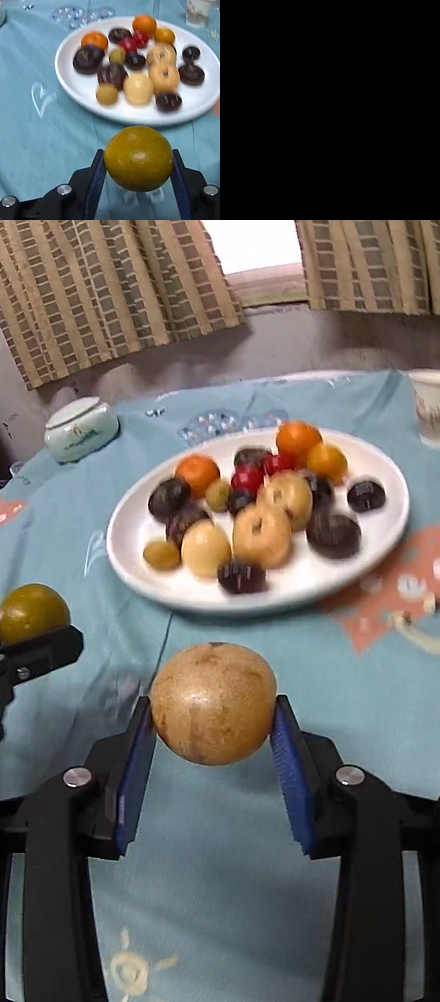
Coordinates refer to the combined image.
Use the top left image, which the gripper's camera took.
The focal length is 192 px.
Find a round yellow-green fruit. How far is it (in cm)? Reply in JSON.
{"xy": [138, 158], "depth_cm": 9.4}
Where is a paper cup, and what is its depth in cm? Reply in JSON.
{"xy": [199, 6], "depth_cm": 38.6}
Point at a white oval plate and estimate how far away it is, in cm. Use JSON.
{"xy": [205, 100], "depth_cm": 24.3}
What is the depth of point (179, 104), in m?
0.229
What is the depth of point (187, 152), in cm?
21.1
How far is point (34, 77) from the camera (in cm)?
26.7
